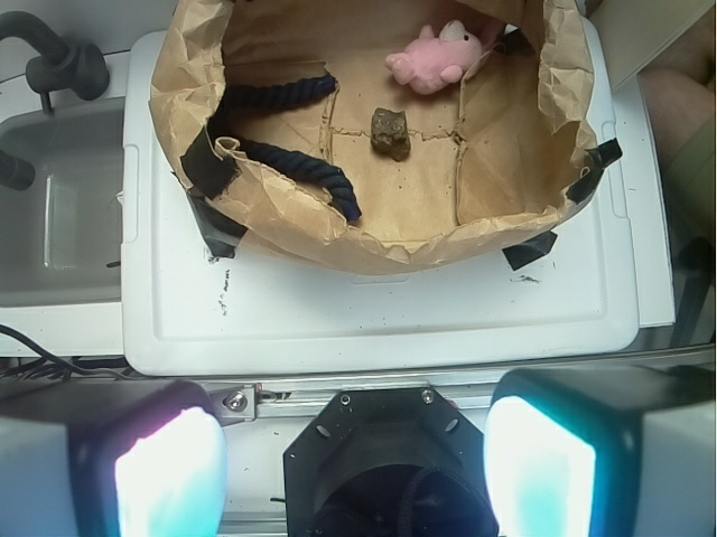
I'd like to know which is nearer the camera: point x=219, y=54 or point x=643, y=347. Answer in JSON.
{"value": "point x=219, y=54"}
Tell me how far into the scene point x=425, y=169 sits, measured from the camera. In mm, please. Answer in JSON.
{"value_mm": 302}
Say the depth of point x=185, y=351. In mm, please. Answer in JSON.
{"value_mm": 296}
